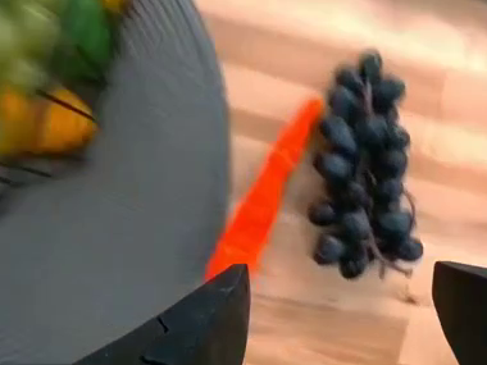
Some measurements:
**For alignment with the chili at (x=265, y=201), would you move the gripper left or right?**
Left.

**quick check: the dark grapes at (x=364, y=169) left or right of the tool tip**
Right.

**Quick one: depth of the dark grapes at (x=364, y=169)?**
Roughly 26.3 cm.

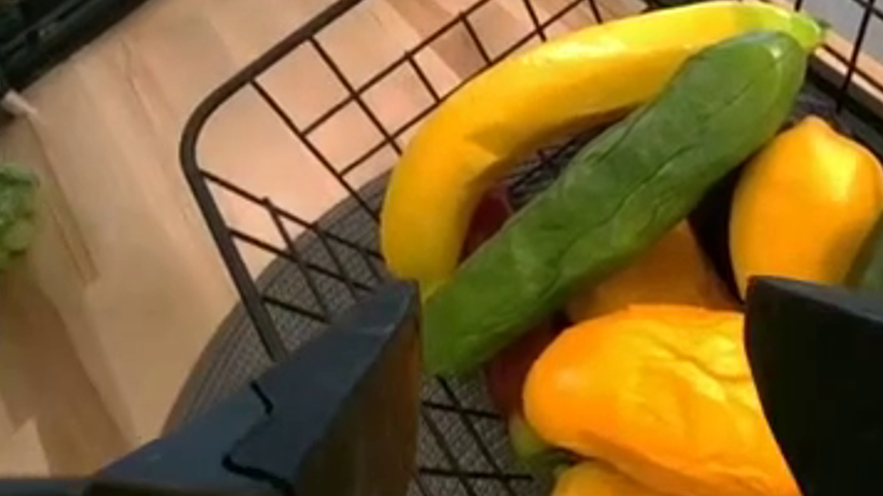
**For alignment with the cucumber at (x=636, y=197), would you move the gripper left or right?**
Right.

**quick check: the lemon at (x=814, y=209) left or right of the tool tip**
Right.

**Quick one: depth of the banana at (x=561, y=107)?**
Roughly 29.0 cm.

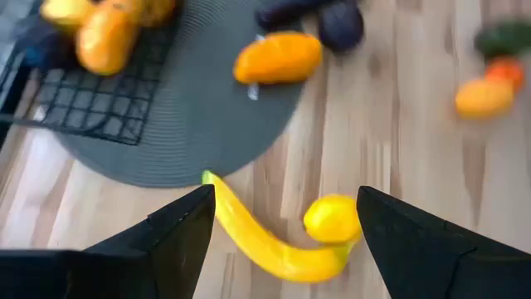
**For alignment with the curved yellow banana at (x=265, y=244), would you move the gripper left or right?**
Left.

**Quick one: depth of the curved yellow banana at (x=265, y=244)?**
Roughly 28.7 cm.

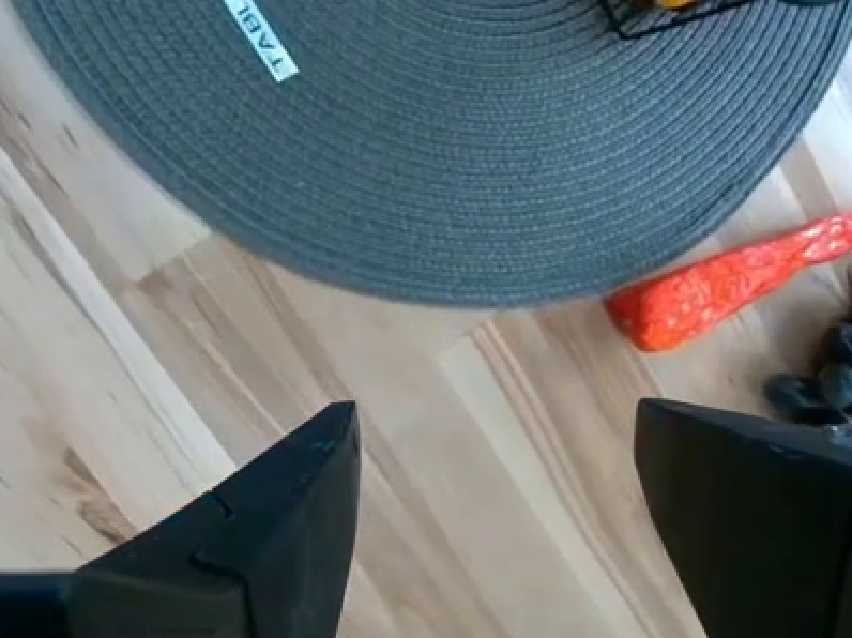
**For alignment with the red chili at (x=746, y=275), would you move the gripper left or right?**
Right.

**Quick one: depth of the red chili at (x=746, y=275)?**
Roughly 29.0 cm.

